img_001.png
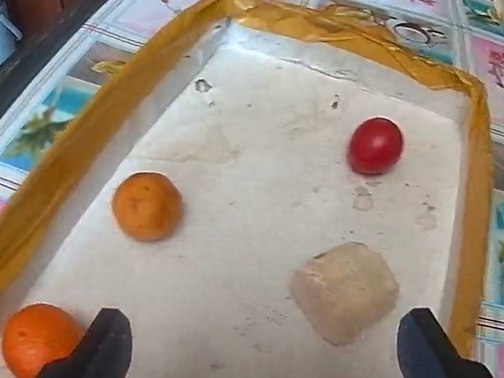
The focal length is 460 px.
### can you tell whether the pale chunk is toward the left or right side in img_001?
right

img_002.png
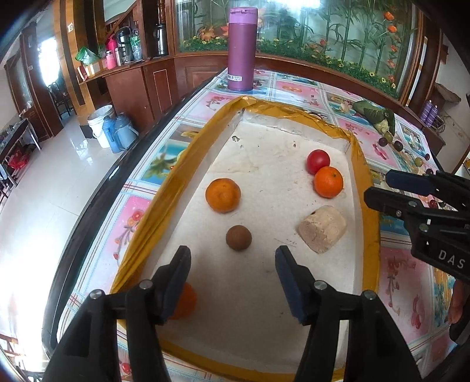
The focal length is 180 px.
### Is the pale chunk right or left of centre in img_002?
right

